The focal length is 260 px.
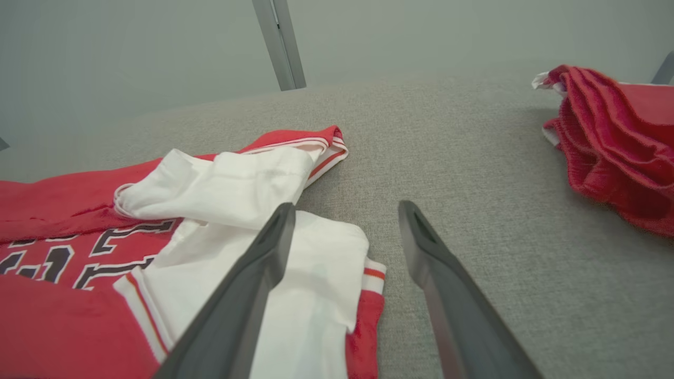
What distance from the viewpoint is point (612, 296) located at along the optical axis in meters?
0.122

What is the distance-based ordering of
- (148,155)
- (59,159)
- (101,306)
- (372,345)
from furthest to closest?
(59,159) > (148,155) > (101,306) > (372,345)

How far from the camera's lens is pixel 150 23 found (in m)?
0.587

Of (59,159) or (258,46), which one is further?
(258,46)

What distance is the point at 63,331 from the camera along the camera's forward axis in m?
0.134

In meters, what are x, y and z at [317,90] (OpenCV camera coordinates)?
(-0.025, -0.136, 0.359)

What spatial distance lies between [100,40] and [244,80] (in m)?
0.355

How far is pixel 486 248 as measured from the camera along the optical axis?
14.9 centimetres

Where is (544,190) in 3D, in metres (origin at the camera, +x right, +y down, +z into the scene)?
(0.141, 0.001, 0.171)

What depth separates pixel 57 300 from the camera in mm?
152

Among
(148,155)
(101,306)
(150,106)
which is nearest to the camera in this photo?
(101,306)

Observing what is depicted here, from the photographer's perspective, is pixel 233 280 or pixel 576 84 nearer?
pixel 233 280

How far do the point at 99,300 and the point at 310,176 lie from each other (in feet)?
0.492

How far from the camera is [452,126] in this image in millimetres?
239

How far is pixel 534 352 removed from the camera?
0.113 m

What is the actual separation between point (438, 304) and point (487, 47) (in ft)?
2.459

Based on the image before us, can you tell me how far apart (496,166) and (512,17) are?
1.983ft

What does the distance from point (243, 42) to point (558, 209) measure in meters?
0.685

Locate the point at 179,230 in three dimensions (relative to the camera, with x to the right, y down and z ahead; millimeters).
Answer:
(-96, 26, 159)

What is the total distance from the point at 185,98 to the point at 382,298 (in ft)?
2.569

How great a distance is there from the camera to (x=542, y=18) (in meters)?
0.571

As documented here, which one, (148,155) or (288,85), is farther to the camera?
(288,85)

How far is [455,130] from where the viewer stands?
23.4 centimetres
